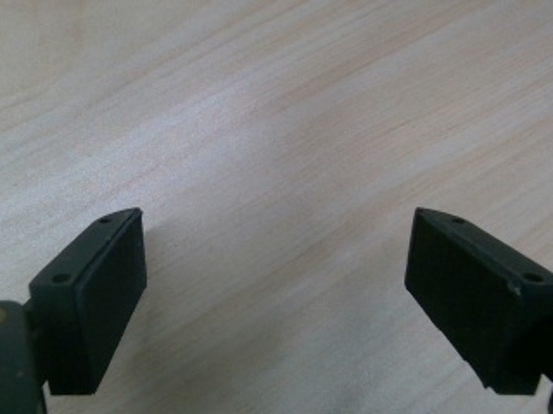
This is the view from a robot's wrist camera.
**Question:** Which one is closer to the lens, the surface at <417, 68> or the surface at <261, 388>, in this image?
**Answer:** surface at <261, 388>

**Question:** Quick one: depth of the surface at <483, 213> (cm)? No need to be exact. Digits only.
**Answer:** 14

**Question:** What's the depth to the surface at <337, 356> (cm)? No need to be exact. Digits only.
**Answer:** 12

**Question:** How far from the camera would you say the surface at <272, 159> is (cm)? No need to be exact. Digits only.
**Answer:** 13

